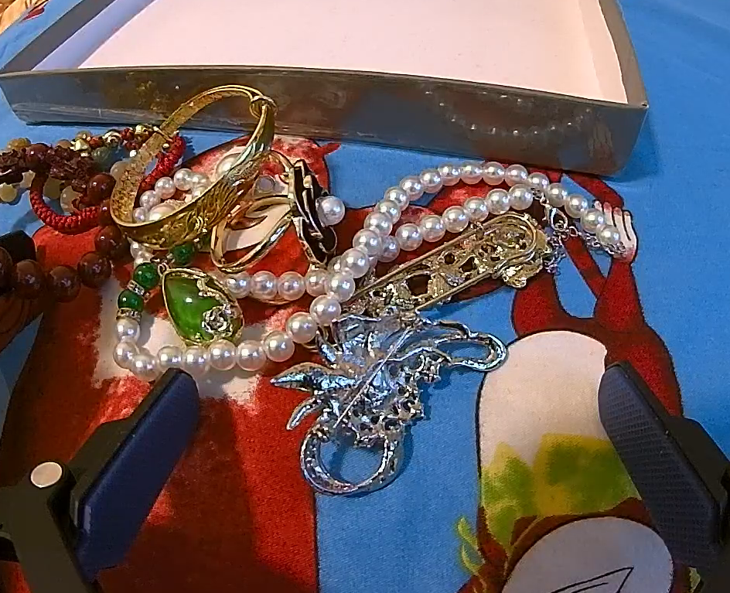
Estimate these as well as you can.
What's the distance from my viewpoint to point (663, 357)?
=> about 0.112 metres
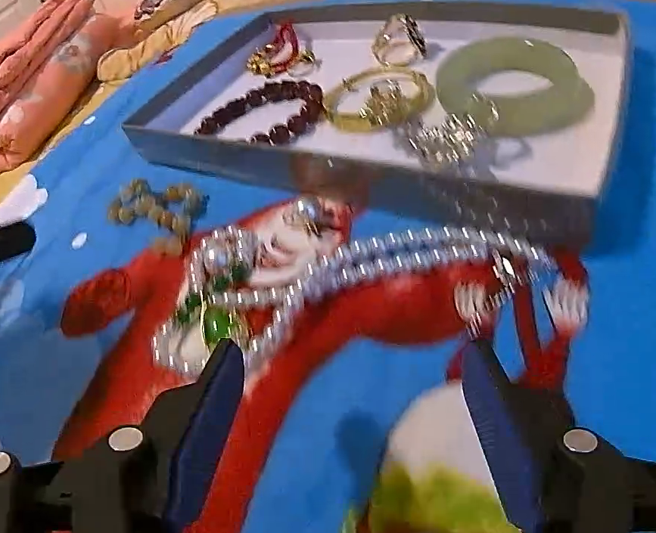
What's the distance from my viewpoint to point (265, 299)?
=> about 0.185 metres
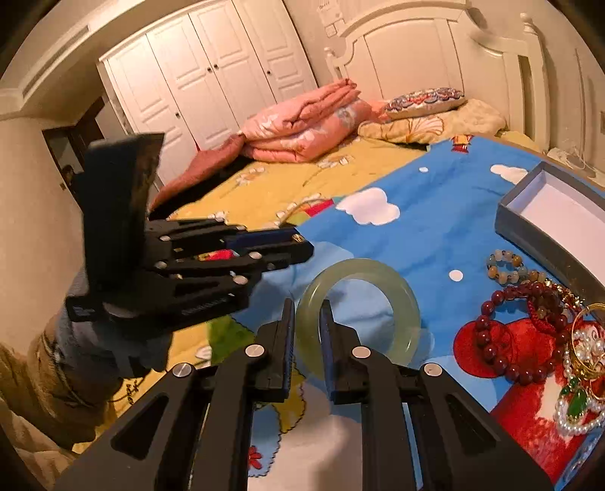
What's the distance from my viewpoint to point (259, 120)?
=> about 1.049 metres
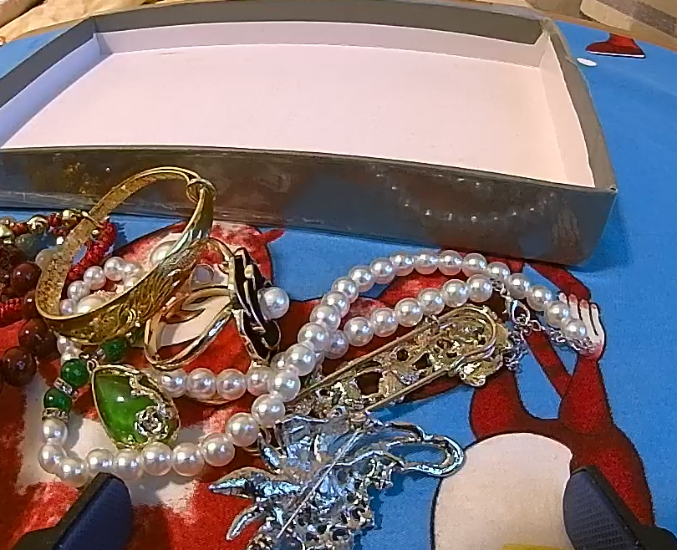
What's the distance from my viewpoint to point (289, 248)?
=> about 0.164 metres
